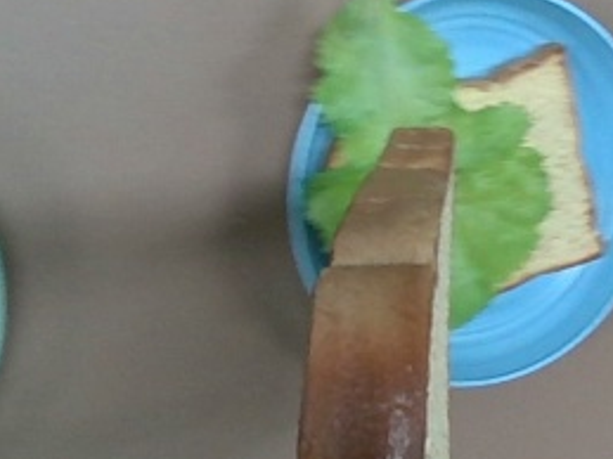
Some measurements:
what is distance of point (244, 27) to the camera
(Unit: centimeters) 41.6
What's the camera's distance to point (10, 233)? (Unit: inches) 15.9
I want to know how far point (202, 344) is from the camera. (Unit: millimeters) 440
